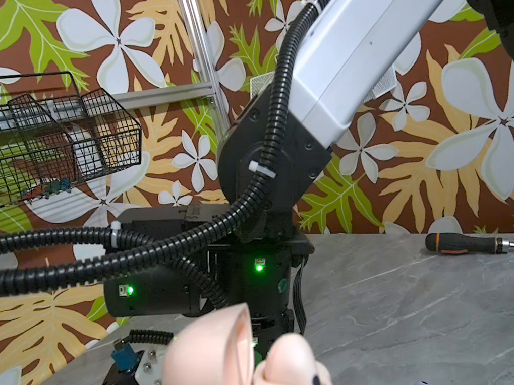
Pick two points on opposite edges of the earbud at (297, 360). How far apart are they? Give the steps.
Actual size ≈ 1.2 cm
Edge pixels: (268, 355), (316, 364)
Apparent size = √((316 − 268)² + (364 − 355)²) = 49 px
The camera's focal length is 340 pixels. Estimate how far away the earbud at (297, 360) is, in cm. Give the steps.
Depth = focal length × actual size ÷ apparent size = 340 × 1.2 ÷ 49 = 8.3 cm
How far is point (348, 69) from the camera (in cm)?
20.4
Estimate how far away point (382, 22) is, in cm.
20.2
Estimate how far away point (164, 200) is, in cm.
80.5
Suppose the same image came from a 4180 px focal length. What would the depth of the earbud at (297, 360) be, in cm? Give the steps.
Depth = focal length × actual size ÷ apparent size = 4180 × 1.2 ÷ 49 = 102.4 cm
